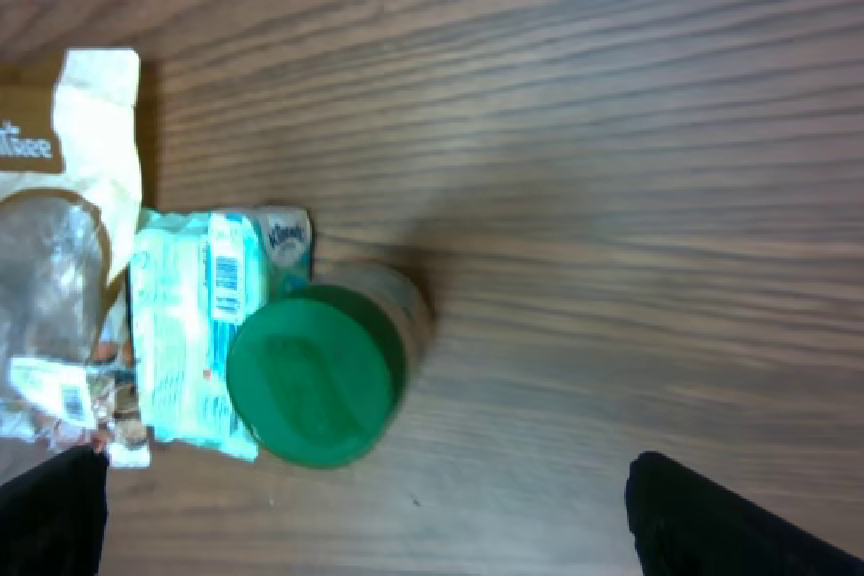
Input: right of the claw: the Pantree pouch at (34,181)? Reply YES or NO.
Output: NO
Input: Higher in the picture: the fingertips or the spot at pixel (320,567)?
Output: The fingertips
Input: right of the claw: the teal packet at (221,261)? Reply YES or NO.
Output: NO
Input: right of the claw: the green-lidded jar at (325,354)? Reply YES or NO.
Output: NO
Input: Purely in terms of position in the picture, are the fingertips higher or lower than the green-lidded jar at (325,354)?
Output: Lower
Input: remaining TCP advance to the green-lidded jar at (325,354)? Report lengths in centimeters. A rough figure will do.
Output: Around 9 centimeters
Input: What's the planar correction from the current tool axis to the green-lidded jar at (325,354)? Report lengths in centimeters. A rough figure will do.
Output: Left by 2 centimeters, down by 3 centimeters
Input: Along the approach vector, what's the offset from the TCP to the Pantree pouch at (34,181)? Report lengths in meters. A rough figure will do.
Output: Around 0.20 meters
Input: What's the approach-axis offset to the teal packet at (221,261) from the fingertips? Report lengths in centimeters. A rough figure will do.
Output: Around 14 centimeters
